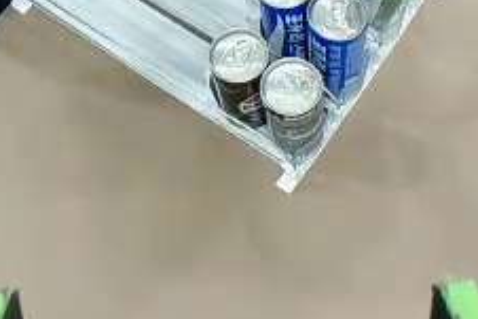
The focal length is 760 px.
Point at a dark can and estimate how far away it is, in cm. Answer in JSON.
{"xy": [295, 89], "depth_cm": 62.1}
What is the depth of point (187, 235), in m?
0.707
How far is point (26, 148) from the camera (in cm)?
76.2
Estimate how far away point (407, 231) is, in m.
0.685
